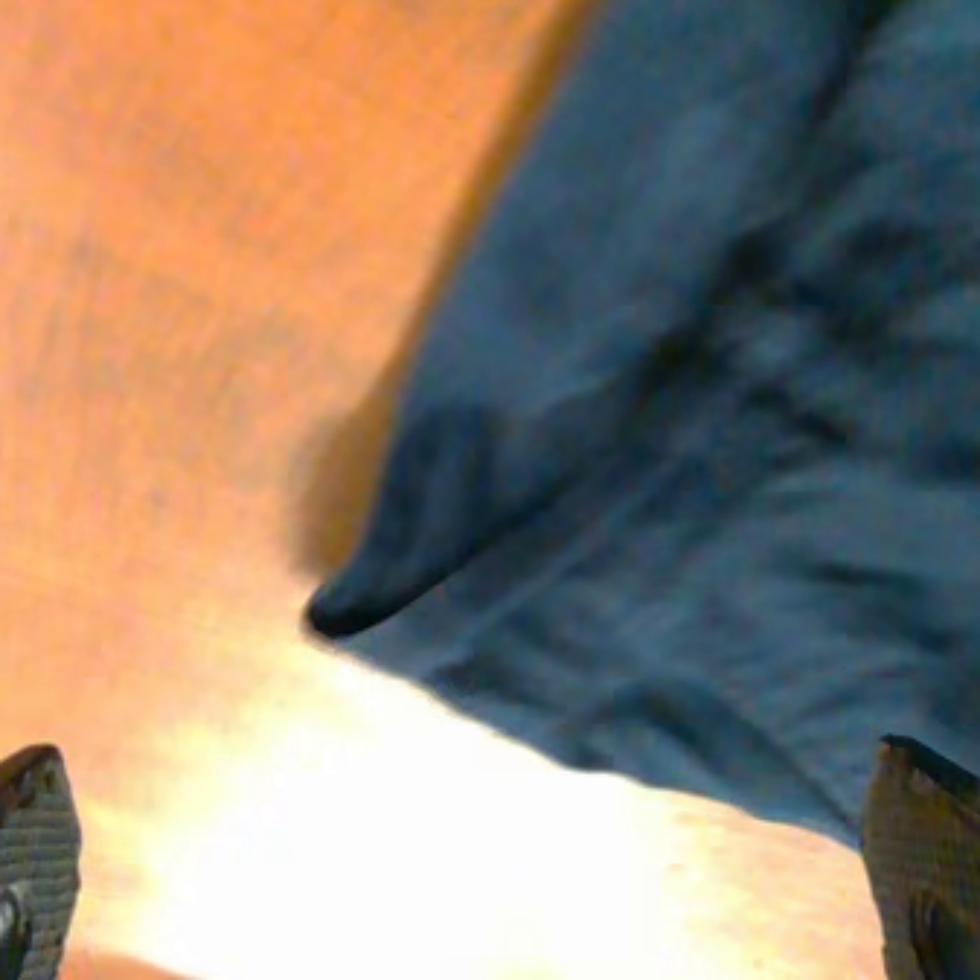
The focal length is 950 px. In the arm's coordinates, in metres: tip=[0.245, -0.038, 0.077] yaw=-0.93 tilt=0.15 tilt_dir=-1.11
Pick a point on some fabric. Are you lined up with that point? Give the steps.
Fabric: at (902, 414)
Spot straight below the gripper: (405, 419)
Error right in the image ≈ 0.100 m
Error up in the image ≈ -0.005 m
Image right, in the arm's axes = (cos(yaw), sin(yaw)) = (cos(-0.93), sin(-0.93)) = (0.598, -0.802)
Image up, in the arm's axes = (-sin(yaw), cos(yaw)) = (0.802, 0.598)
Move = error right * image right + error up * image up = 0.100 * (0.598, -0.802) + (-0.005) * (0.802, 0.598) = (0.056, -0.083) m
Goal = tip + move = (0.245, -0.038) + (0.056, -0.083) = (0.301, -0.121) m
Length of the move = sqrt(0.056^2 + (-0.083)^2) = 0.100 m
Lined up (within 0.02 m)? 0.100 >= 0.02, so no
